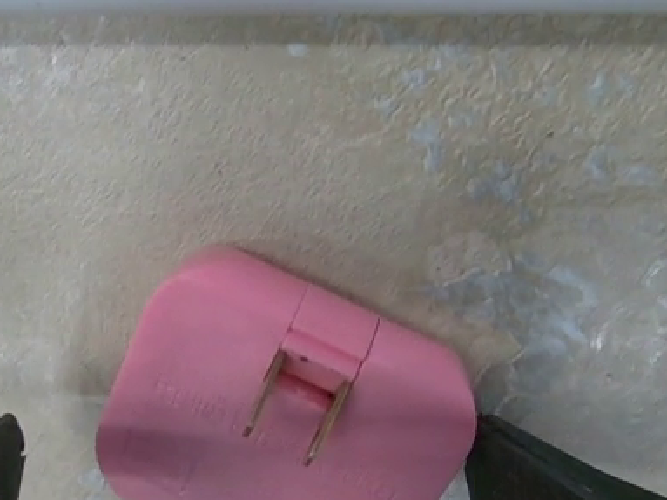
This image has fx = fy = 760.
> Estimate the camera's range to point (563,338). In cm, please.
14.8 cm
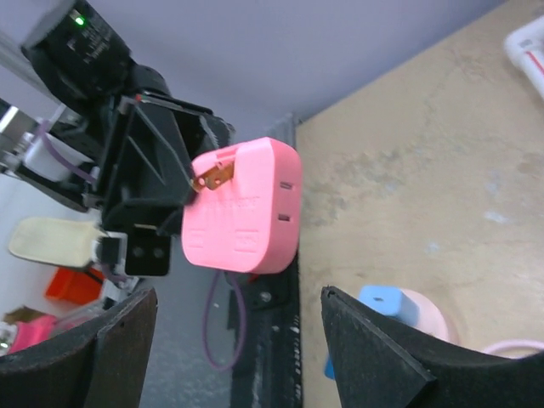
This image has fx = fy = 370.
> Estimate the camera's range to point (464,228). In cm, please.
41.6 cm
